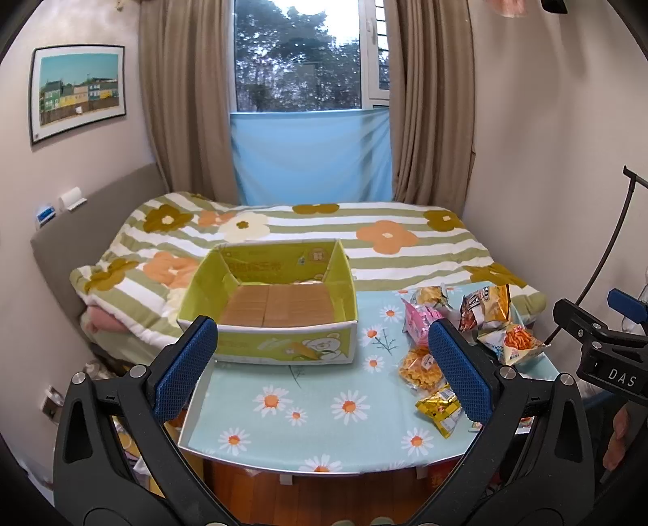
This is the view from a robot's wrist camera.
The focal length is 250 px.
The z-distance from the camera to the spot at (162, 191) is 1.41 m.
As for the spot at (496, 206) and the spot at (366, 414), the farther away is the spot at (496, 206).
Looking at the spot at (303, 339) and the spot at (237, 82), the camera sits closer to the spot at (303, 339).
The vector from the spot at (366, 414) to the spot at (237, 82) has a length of 2.05 m.
